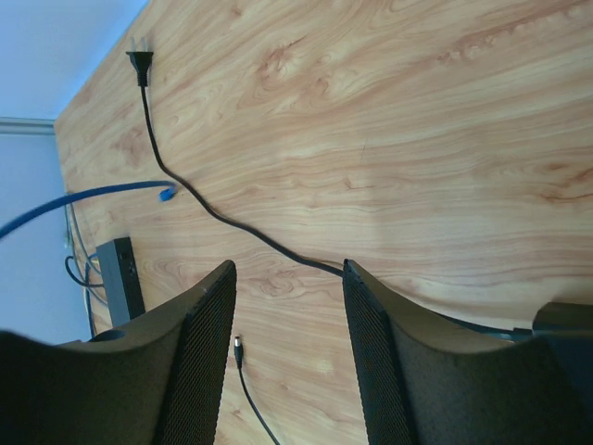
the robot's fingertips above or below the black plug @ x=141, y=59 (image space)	below
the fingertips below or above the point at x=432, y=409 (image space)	above
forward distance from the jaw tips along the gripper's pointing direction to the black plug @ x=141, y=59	0.345 m
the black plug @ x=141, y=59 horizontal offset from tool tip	0.182 m to the left
